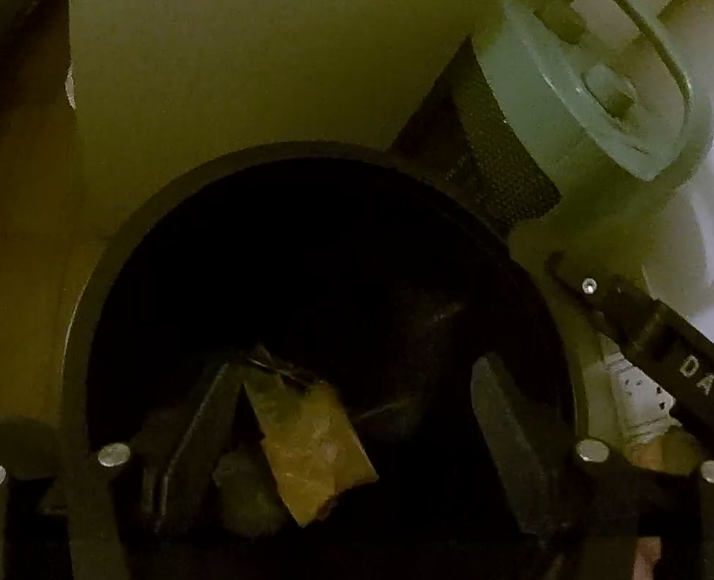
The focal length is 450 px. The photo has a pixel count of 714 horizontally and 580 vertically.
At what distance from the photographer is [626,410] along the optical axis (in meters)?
0.413

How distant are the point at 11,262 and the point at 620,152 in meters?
0.759

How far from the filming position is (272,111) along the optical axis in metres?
0.434

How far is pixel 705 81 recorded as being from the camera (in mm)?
320

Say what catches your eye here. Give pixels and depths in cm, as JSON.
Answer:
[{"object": "yellowish wrapper", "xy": [316, 452], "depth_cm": 32.7}]

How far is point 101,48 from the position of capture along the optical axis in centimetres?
32.7

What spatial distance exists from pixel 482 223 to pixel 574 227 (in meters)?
0.079

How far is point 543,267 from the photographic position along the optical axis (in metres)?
0.156

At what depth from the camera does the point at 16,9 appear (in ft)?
1.771

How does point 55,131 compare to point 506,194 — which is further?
point 55,131

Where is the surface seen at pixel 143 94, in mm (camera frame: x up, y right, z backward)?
(196, -220, -391)

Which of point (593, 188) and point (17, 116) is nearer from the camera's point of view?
point (593, 188)

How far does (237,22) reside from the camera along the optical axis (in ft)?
1.078

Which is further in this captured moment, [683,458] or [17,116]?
[17,116]

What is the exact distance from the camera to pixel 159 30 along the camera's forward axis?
323mm

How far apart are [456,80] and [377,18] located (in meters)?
0.092

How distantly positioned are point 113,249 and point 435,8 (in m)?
0.326

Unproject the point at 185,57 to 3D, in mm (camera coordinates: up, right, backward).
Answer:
(214, -161, -355)
